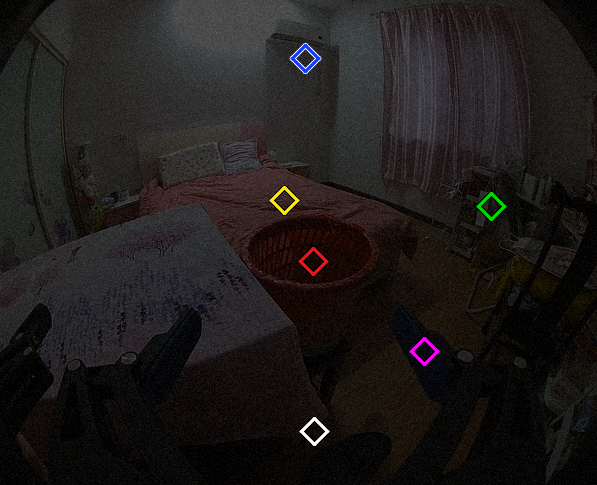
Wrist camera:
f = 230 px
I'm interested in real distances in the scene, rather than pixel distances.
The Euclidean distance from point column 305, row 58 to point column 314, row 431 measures 3633mm.
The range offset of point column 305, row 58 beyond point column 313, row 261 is 1774mm.
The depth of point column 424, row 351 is 73mm.
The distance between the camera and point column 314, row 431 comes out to 649mm.
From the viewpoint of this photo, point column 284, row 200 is 1475mm away.
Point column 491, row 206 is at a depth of 1279mm.
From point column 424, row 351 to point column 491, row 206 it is 1888mm.
